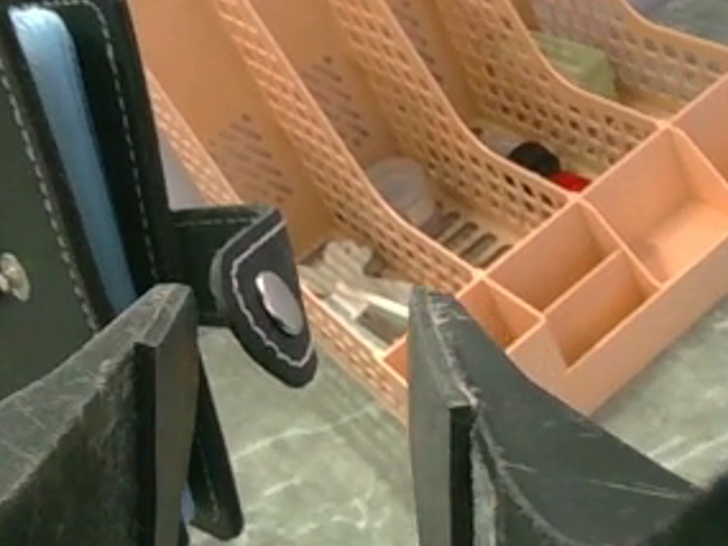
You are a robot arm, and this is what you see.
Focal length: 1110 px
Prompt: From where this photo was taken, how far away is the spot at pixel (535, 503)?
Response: 0.076 m

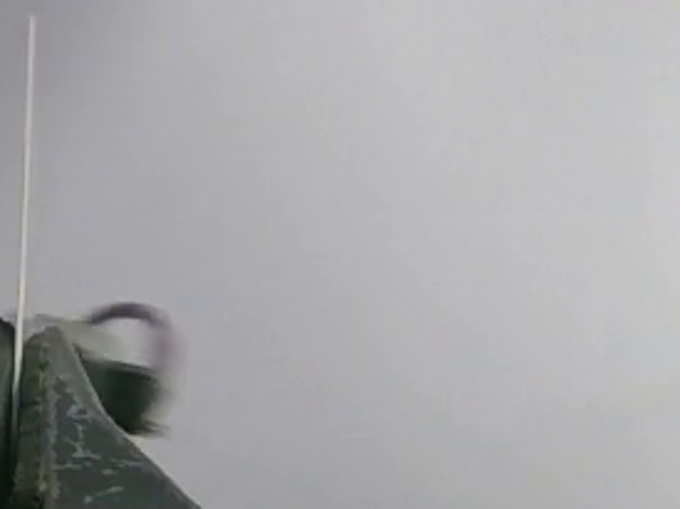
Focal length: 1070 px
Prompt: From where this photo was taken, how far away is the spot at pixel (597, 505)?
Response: 0.830 m

